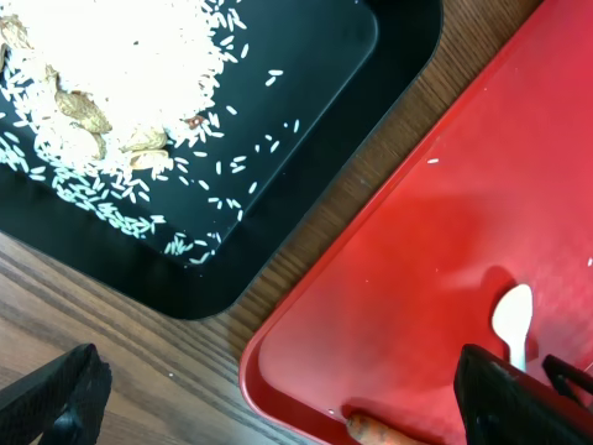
> Which way to the spoon at (513, 323) from the tool tip, left or right?
[A] left [B] right
B
> Figure out whether the pale crumbs at (98, 74) lies left or right of the hand.
[A] right [B] left
B
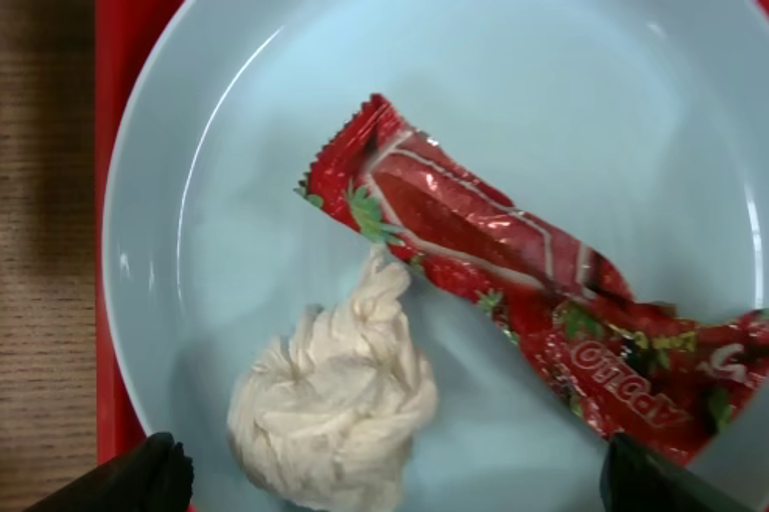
> Which way to the plate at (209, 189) from the tool tip, left or right?
[A] right [B] left
B
> Figure out whether the wrapper lies left or right of the hand.
[A] right [B] left
A
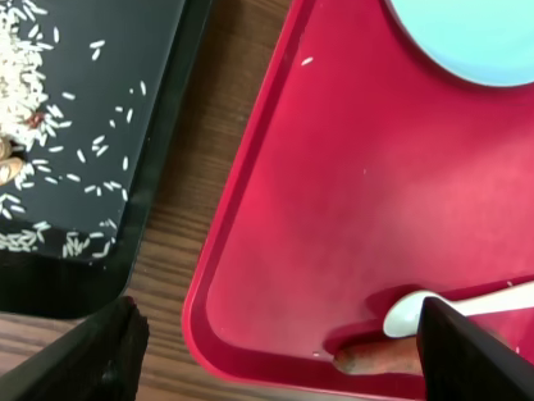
> Which way to the black tray at (160, 132) from the tool tip, left or right?
[A] right [B] left
B
